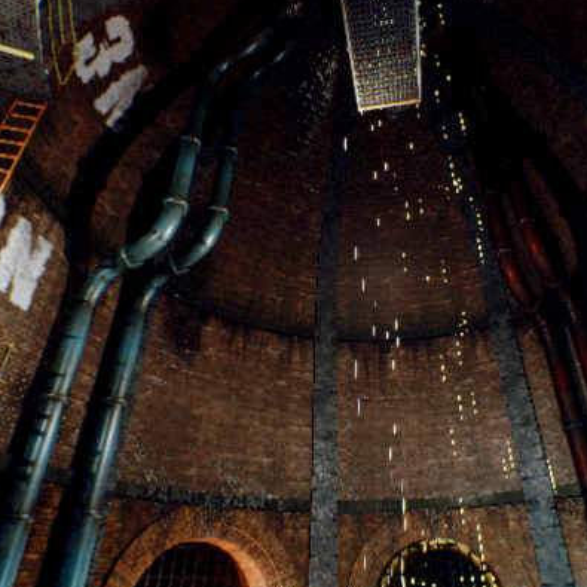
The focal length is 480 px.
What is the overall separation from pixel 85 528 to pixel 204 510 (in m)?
2.85

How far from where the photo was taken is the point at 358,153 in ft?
53.0

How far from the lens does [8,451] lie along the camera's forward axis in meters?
8.88

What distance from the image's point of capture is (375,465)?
12.9 m

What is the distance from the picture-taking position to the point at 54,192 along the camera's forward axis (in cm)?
1075

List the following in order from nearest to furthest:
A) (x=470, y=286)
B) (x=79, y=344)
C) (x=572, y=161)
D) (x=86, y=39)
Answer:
1. (x=79, y=344)
2. (x=86, y=39)
3. (x=572, y=161)
4. (x=470, y=286)

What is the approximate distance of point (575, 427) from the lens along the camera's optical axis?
10513 mm

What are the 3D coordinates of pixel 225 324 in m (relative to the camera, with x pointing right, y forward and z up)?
(-1.88, 14.01, -0.91)

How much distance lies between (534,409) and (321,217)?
352 inches

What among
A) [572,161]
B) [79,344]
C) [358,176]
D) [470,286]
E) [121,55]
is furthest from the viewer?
[358,176]

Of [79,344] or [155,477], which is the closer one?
[79,344]

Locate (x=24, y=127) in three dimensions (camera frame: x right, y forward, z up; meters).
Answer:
(-5.03, 9.89, 3.15)

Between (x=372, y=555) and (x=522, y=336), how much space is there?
7.18 meters

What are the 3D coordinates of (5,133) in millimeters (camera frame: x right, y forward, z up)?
(-5010, 9228, 2823)

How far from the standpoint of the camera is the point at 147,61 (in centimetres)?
1253

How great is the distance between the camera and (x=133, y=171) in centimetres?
1294

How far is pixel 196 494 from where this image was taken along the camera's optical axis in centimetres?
1133

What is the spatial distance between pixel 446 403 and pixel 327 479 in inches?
157

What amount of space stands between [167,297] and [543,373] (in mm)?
10327

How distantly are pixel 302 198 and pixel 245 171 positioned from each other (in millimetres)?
2049

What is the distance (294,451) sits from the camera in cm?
1290

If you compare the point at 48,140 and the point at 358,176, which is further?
the point at 358,176

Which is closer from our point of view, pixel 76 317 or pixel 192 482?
pixel 76 317
